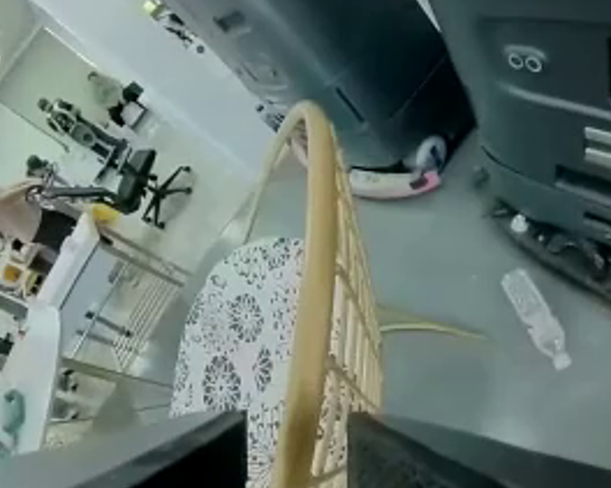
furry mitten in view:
0.
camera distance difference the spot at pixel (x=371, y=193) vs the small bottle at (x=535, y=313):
44.3 cm.
